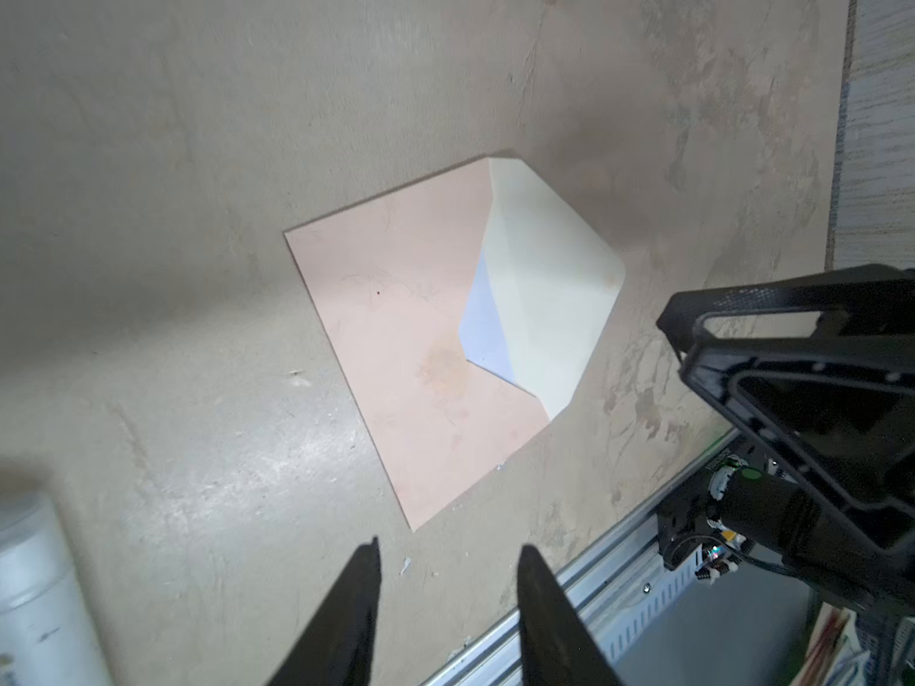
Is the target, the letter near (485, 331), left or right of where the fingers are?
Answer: right
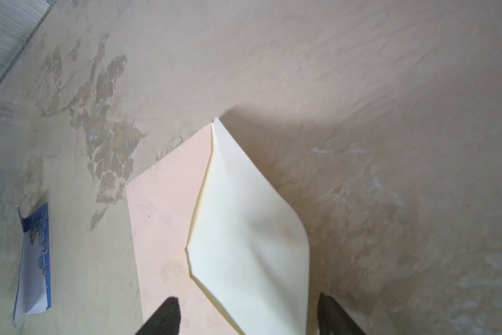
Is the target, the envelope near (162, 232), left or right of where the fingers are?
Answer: left
